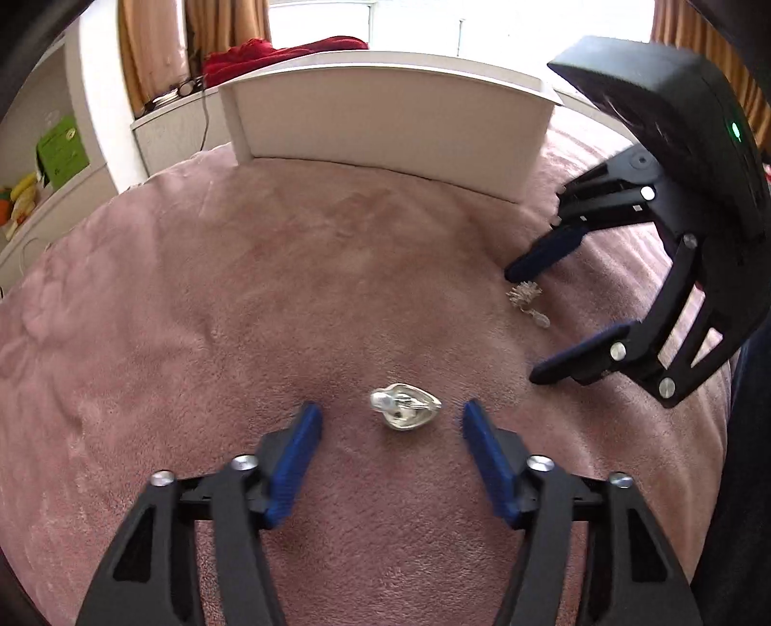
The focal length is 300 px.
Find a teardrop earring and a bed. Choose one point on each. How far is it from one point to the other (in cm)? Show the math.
Teardrop earring: at (406, 412), depth ~ 11.2 cm
Bed: at (240, 288), depth ~ 15.1 cm
Gap in the image plane ~ 10.6 cm
Depth gap = 15.1 - 11.2 = 3.9 cm
Straight-line distance = sqrt(gap in the image plane**2 + depth gap**2) = sqrt(10.6**2 + 3.9**2) = 11.3 cm
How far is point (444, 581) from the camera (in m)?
0.078
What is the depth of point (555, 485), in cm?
6.2
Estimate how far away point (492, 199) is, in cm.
20.6
